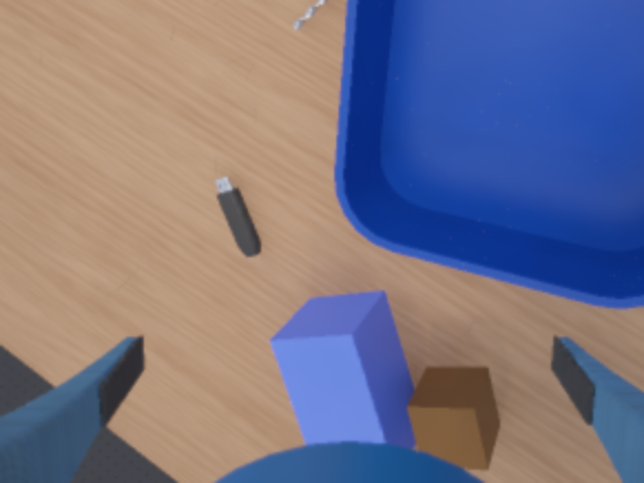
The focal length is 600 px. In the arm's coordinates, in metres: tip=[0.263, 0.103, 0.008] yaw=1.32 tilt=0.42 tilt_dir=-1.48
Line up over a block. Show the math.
Block: at (346, 371)
Where the gripper would land: (450, 213)
Gap right in the image ≈ -0.032 m
Gap up in the image ≈ -0.063 m
Image right, in the arm's axes = (cos(yaw), sin(yaw)) = (cos(1.32), sin(1.32)) = (0.248, 0.969)
Image up, in the arm's axes = (-sin(yaw), cos(yaw)) = (-0.969, 0.248)
Move = gap right × image right + gap up × image up = -0.032 × (0.248, 0.969) + (-0.063) × (-0.969, 0.248) = (0.053, -0.047) m
Goal = tip + move = (0.263, 0.103) + (0.053, -0.047) = (0.316, 0.056) m
Distance to move = √(0.053² + (-0.047)²) = 0.071 m
Lined up already (within 0.02 m)? 0.071 ≥ 0.02, so no
